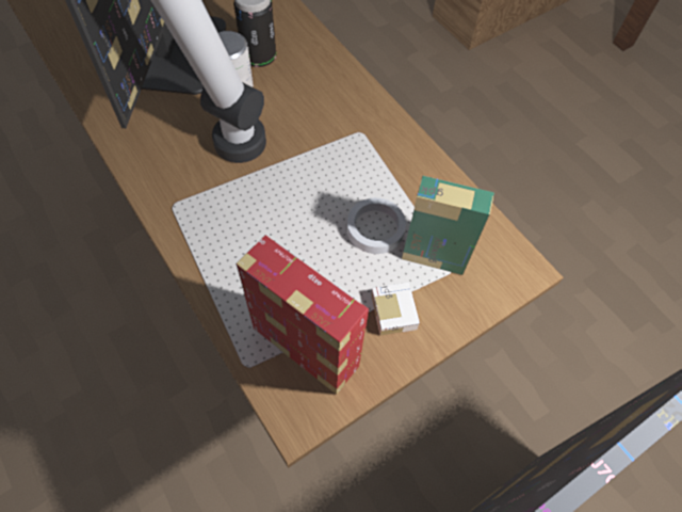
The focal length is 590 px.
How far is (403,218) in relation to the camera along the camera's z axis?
1006 mm

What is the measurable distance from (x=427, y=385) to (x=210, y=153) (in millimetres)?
822

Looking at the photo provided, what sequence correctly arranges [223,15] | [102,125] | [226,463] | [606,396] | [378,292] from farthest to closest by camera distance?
[606,396]
[226,463]
[223,15]
[102,125]
[378,292]

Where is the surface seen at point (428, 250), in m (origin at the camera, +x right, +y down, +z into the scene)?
(0.140, -0.009, 0.944)

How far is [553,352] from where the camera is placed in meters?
1.580

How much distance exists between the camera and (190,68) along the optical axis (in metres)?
1.187

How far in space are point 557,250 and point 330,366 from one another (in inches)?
45.56

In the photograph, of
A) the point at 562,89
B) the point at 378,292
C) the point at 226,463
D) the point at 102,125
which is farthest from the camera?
the point at 562,89

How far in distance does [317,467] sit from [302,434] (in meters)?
0.623

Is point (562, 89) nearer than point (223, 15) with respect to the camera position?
No

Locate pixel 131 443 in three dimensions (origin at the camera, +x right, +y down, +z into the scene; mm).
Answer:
(-508, 454, 1440)

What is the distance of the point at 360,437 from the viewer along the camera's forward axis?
1.459 metres

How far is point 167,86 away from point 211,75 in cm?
31.5

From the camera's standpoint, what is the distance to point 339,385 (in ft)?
2.802

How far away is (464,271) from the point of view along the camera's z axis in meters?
0.969

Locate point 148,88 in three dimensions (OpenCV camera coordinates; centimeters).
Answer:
(-37.6, -32.8, 116.1)

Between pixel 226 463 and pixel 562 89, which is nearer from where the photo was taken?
pixel 226 463

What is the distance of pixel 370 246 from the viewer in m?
0.980

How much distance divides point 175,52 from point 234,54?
20.8cm

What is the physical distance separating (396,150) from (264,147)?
246 mm

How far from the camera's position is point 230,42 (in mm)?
1084

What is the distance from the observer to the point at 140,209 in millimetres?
1033
